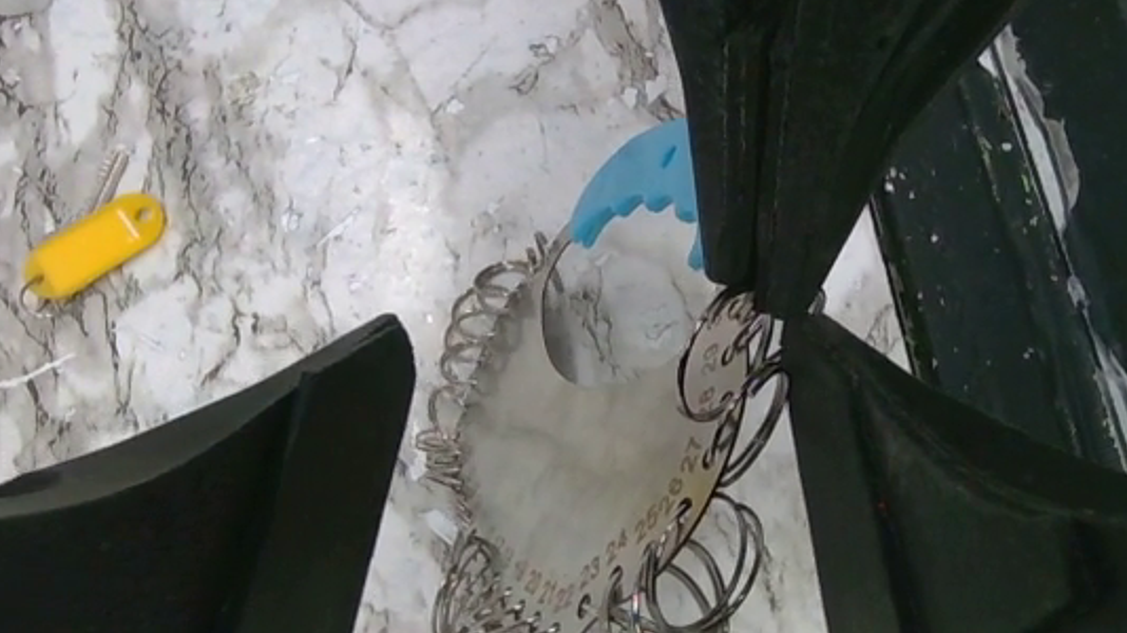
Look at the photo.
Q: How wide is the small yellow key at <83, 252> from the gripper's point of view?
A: 2.1 centimeters
